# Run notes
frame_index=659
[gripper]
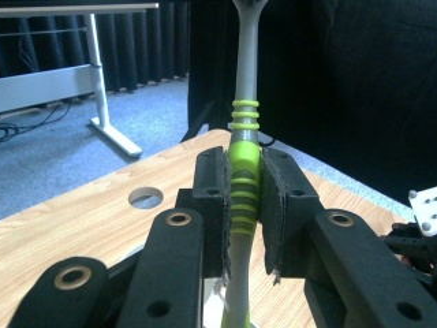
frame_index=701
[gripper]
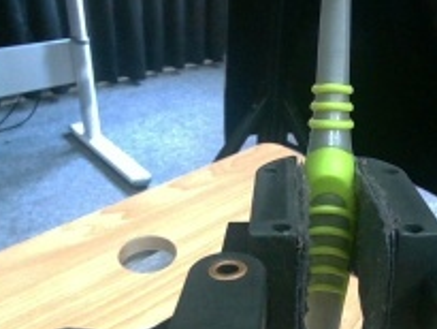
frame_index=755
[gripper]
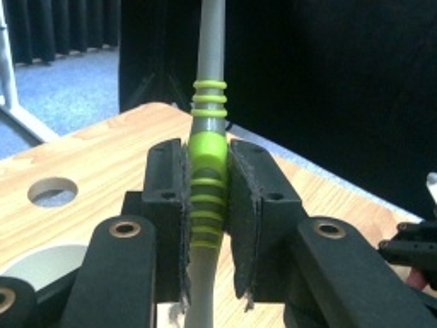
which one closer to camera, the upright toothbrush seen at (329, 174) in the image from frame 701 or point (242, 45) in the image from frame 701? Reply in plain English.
The closer one is the upright toothbrush seen at (329, 174) in the image from frame 701.
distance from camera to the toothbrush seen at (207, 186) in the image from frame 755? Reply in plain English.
That's 10.1 centimeters.
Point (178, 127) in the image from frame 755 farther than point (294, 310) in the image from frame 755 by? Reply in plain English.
The gap is 42.9 centimeters.
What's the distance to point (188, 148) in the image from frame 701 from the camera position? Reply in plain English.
About 180.1 centimeters from the camera.
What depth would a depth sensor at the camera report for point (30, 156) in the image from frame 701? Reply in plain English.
The depth is 175.3 centimeters.
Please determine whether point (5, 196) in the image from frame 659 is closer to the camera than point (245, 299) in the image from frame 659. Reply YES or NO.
NO
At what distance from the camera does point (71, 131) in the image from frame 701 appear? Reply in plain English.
Roughly 192.8 centimeters.
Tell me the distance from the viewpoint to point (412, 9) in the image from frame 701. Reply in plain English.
Close to 115.5 centimeters.
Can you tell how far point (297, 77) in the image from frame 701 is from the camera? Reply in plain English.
142.0 centimeters, roughly.
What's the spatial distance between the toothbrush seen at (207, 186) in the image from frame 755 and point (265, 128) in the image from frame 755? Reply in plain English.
They're about 127.2 centimeters apart.
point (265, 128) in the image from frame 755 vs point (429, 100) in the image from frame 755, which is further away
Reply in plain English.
Point (265, 128) in the image from frame 755 is farther.
